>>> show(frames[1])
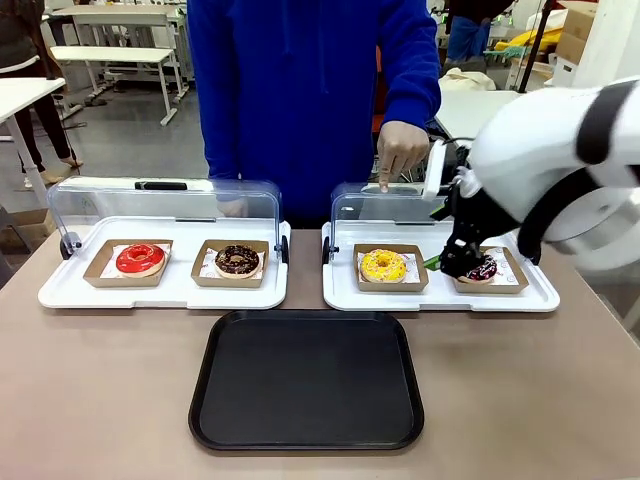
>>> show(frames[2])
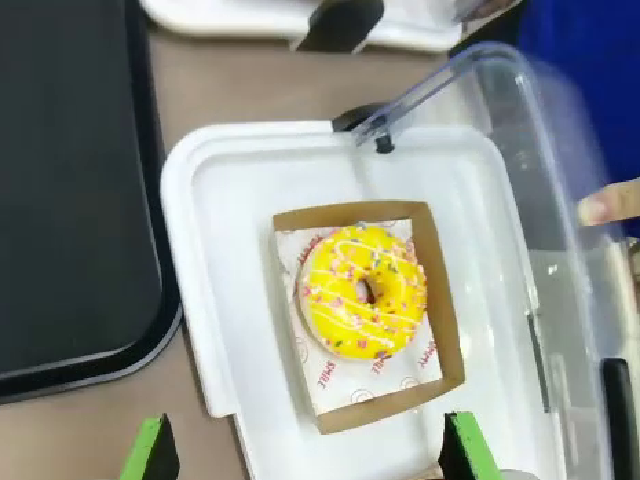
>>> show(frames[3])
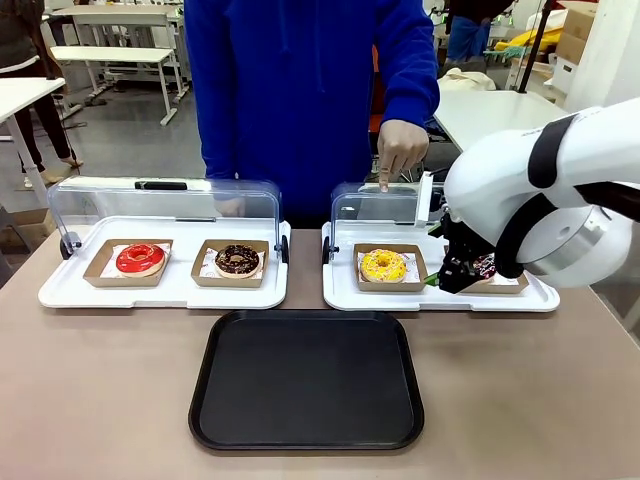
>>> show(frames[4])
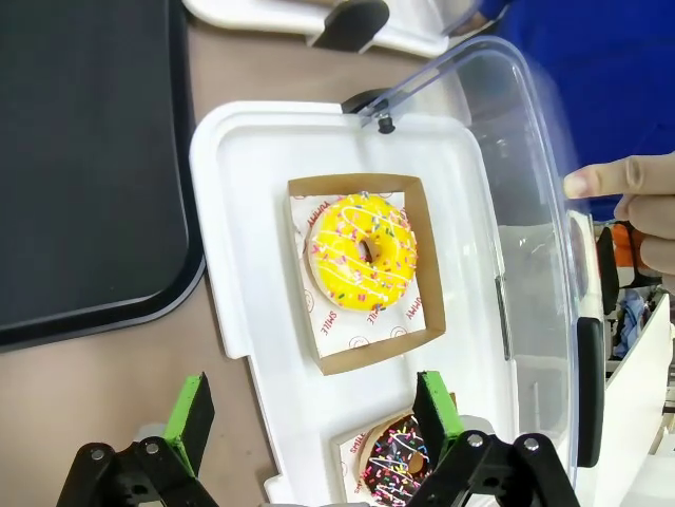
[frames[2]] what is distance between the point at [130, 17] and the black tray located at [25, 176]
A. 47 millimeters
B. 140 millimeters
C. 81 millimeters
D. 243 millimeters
B
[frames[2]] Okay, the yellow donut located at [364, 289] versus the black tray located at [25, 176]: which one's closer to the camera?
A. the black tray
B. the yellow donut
A
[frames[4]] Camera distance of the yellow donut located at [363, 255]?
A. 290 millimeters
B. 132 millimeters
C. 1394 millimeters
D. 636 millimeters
A
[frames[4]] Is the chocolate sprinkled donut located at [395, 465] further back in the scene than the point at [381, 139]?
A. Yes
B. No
B
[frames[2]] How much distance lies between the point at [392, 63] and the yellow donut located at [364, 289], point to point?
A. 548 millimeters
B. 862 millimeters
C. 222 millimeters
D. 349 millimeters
C
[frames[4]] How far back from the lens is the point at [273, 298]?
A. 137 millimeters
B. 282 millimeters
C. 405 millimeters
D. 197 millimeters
B
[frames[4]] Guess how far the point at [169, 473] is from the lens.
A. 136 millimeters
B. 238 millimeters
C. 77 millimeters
C
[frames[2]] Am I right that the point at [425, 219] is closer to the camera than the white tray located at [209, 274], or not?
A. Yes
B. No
B
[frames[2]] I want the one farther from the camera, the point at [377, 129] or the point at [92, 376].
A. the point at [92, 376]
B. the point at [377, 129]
B
